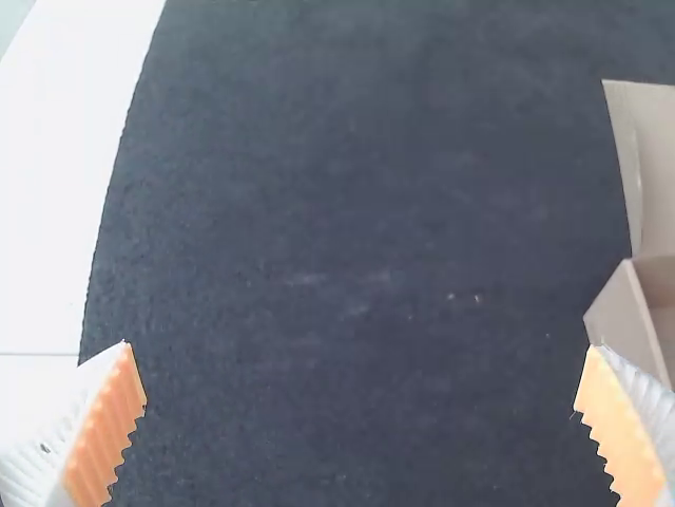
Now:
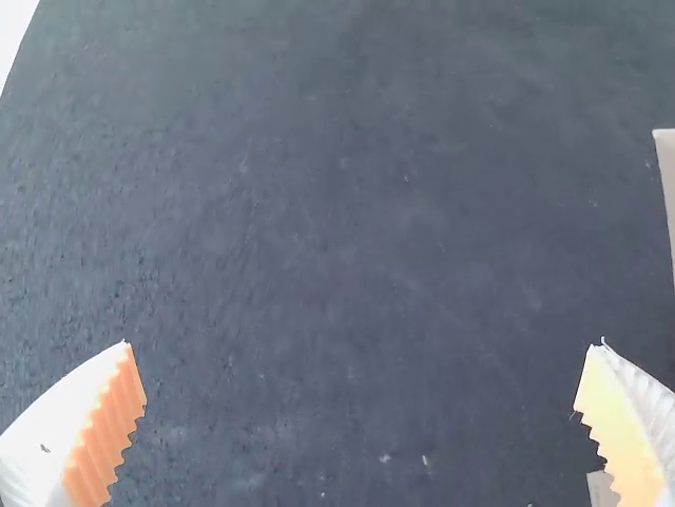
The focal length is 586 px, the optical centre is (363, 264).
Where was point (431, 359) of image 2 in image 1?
[478, 240]
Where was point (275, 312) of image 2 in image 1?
[377, 208]
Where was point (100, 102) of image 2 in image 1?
[237, 81]
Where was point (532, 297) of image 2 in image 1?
[540, 211]
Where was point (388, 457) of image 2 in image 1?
[453, 296]
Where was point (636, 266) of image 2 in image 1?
[609, 201]
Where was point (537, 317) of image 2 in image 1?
[544, 222]
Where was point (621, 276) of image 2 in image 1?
[599, 205]
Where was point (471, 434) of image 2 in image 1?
[506, 285]
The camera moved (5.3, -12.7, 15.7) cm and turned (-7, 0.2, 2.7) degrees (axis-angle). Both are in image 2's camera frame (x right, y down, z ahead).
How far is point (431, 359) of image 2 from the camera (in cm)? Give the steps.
In image 1: (478, 240)
Lens distortion: small
Corrected for the turn = (478, 240) rotated by (7, -0.2, -2.7) degrees = (474, 162)
Parallax in y = 162 − 359 = -197 px
Pixels from centre = 162 − 264 = -102 px
Depth = (focal length × move down − pixels from centre × move ahead) ÷ parallax = (586 × (-12.7) − (-102) × 15.7) ÷ (-197) = (-7442.2 − (-1601.4)) ÷ (-197) = -5840.8 ÷ (-197) = 29.6 cm
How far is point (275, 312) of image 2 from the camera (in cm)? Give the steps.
In image 1: (377, 208)
Lens distortion: small
Corrected for the turn = (377, 208) rotated by (7, -0.2, -2.7) degrees = (371, 134)
Parallax in y = 134 − 312 = -178 px
Pixels from centre = 134 − 264 = -130 px
Depth = (focal length × move down − pixels from centre × move ahead) ÷ parallax = (586 × (-12.7) − (-130) × 15.7) ÷ (-178) = (-7442.2 − (-2041)) ÷ (-178) = -5401.2 ÷ (-178) = 30.3 cm
